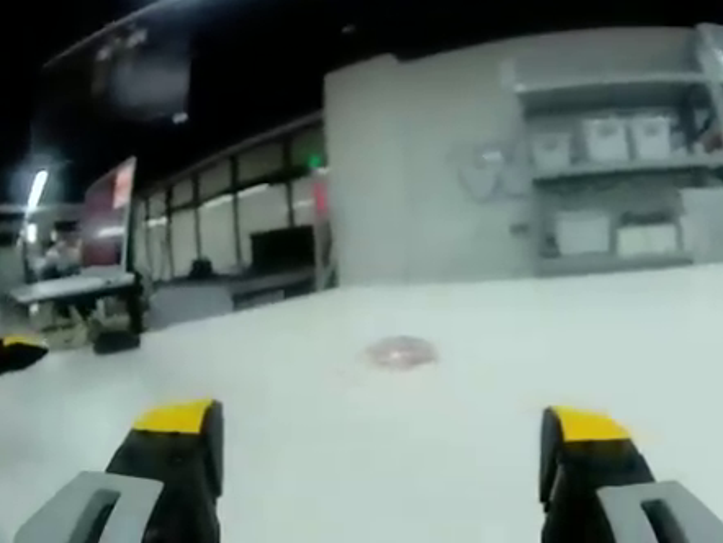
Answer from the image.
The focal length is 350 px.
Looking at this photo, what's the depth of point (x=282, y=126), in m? roughly 4.07 metres
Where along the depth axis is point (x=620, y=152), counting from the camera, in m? roughly 1.89 metres
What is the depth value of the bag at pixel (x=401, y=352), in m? roughly 0.41 metres
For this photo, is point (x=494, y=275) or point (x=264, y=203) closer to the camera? point (x=494, y=275)
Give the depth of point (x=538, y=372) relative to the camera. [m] roughly 0.33 metres
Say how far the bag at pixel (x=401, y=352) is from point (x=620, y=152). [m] roughly 2.53 metres
